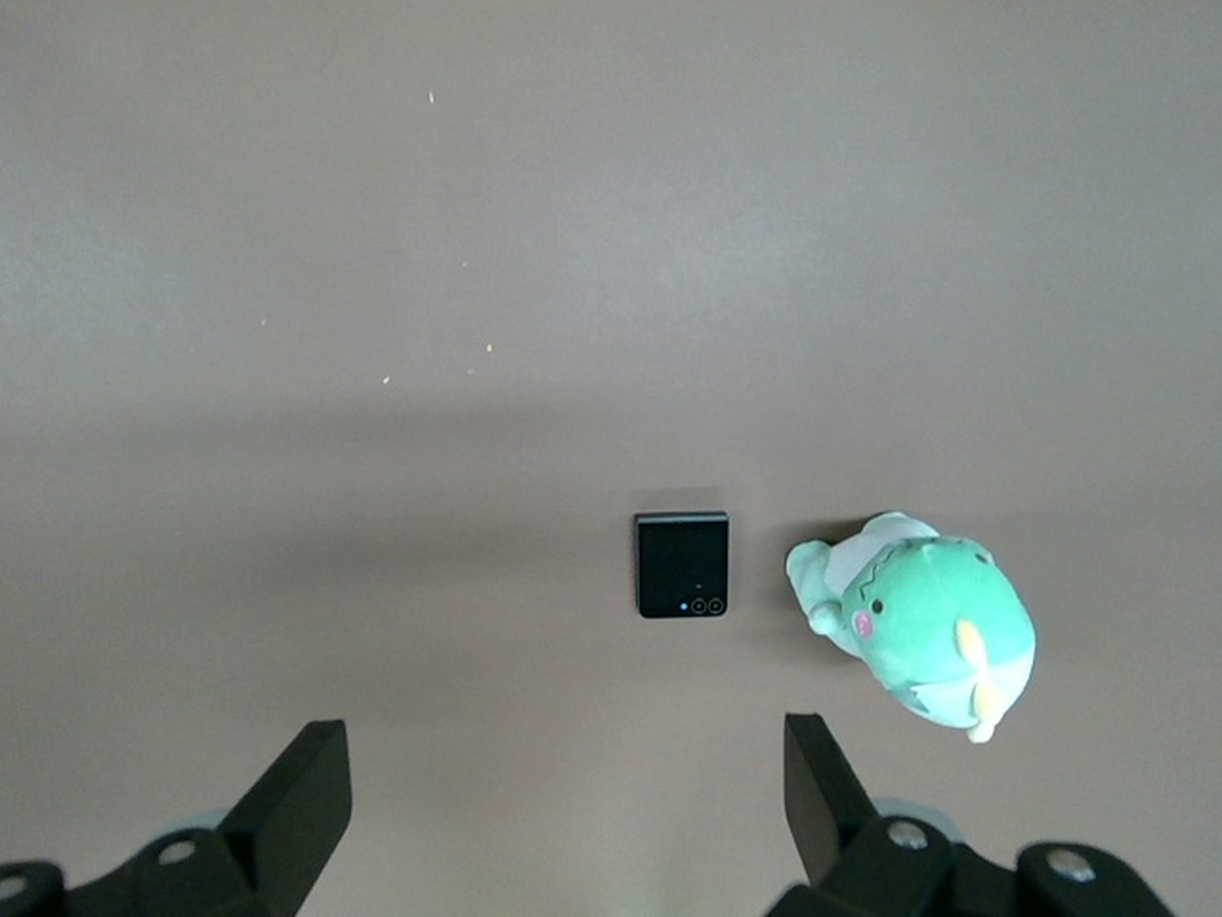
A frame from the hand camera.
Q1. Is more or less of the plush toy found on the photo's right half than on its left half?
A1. More

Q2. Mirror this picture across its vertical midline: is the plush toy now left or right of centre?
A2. Left

